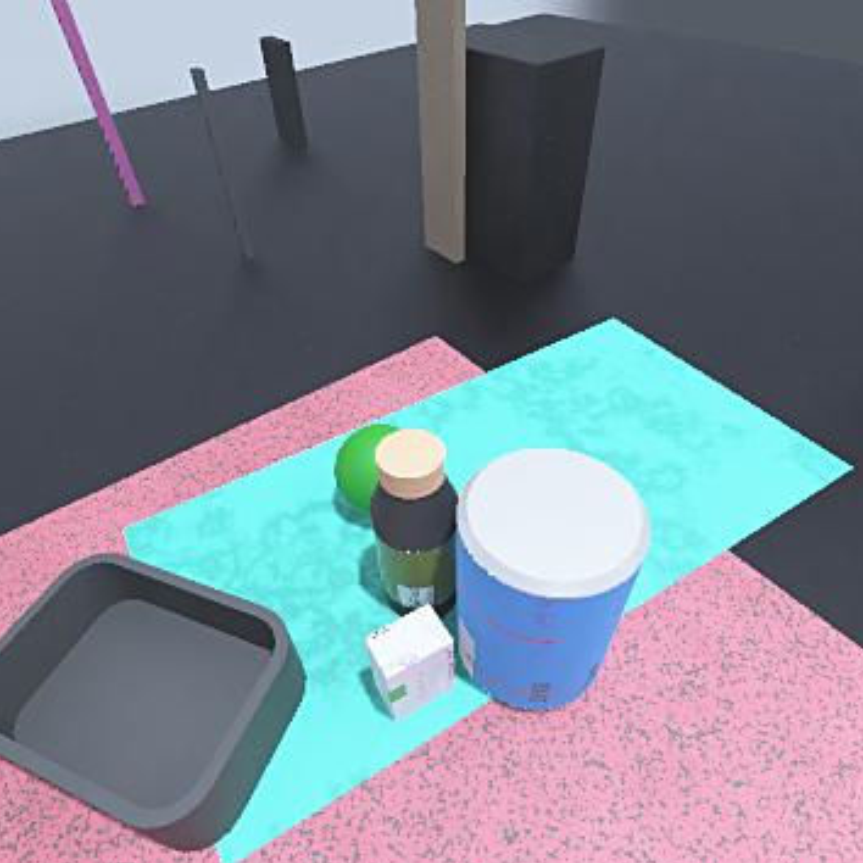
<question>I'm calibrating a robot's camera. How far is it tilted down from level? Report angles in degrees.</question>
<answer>43</answer>
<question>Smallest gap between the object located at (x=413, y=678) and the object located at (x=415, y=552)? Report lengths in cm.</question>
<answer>1.8</answer>
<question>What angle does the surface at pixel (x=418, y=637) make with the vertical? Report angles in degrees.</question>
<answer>90</answer>
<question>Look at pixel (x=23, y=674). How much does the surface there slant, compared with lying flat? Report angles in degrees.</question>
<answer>90</answer>
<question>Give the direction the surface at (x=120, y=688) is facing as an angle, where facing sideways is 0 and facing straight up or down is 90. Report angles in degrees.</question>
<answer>90</answer>
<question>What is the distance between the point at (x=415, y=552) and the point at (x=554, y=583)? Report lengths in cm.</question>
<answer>8.1</answer>
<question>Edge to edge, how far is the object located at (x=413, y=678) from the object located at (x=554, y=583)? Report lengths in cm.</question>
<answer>0.9</answer>
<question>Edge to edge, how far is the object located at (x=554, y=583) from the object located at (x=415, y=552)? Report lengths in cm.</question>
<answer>0.7</answer>
